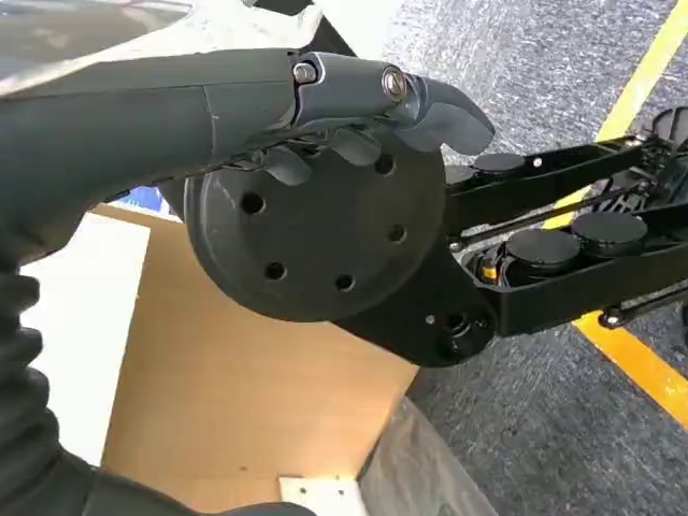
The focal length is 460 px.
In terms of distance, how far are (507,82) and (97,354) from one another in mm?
910

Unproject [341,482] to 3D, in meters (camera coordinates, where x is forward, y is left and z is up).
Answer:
(1.067, 0.006, -0.523)

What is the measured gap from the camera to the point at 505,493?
72.2 centimetres

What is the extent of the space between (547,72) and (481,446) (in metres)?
0.699

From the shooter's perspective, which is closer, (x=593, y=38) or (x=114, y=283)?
(x=114, y=283)

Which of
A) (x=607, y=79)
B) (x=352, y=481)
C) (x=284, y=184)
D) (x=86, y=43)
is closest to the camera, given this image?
(x=86, y=43)

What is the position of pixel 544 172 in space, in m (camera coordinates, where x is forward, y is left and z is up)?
(0.542, -0.239, 0.102)

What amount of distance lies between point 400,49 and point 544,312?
1341 mm

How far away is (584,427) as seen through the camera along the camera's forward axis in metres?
0.623

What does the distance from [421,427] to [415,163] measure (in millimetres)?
849

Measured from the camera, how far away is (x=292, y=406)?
933 millimetres

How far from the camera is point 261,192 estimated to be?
18.3 cm

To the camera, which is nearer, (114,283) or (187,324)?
(114,283)

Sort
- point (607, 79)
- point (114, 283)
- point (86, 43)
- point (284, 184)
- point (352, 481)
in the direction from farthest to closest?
point (352, 481)
point (607, 79)
point (114, 283)
point (284, 184)
point (86, 43)

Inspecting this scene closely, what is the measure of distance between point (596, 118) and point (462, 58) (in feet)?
1.637

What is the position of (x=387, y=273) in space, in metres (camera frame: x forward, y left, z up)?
(0.214, -0.020, -0.007)

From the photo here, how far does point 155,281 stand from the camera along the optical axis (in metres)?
0.735

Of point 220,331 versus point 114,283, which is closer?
point 114,283

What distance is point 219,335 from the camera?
2.671 ft

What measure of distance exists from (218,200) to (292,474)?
0.983 metres

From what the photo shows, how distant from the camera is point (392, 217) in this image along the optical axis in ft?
0.662

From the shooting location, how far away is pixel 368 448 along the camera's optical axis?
105.3cm

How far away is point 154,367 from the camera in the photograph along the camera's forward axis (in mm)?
807
